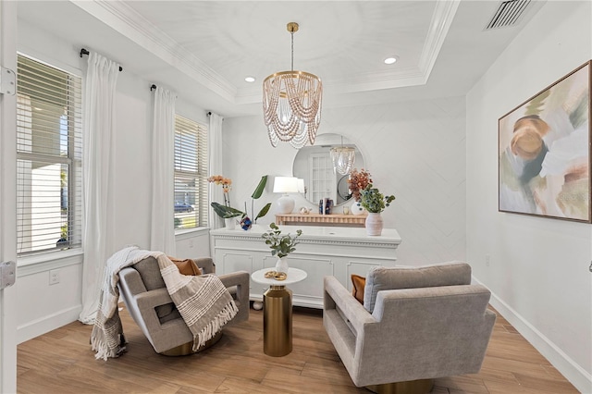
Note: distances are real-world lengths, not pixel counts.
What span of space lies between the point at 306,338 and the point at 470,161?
332 centimetres

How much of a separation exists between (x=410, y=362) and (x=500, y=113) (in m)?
2.72

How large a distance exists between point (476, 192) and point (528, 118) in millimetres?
1583

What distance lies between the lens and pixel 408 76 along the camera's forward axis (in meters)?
3.88

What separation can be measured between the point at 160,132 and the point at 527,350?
443 centimetres

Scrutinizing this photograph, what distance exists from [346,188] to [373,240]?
2131 mm

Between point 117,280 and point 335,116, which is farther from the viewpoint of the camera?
point 335,116

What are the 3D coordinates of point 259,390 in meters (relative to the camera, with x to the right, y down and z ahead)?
(-0.23, 1.22, 1.86)

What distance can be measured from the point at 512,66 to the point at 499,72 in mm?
327

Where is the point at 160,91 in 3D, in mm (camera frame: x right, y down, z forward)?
(-1770, -1383, 3840)

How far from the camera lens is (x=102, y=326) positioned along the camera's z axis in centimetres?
219

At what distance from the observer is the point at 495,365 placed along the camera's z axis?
2158 mm

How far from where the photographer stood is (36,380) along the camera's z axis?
196 cm

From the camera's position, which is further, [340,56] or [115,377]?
[340,56]

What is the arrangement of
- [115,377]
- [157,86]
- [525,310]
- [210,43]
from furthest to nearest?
[157,86], [210,43], [525,310], [115,377]

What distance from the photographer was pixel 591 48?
180 centimetres

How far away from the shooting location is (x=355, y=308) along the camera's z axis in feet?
5.57

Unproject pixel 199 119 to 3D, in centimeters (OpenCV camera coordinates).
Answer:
(-160, -128, 487)

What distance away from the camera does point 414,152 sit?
4.52 m

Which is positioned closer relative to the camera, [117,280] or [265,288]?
[117,280]

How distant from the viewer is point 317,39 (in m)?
3.12

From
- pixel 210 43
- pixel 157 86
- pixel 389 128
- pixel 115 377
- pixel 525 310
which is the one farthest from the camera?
pixel 389 128

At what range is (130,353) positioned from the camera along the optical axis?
2.28 m
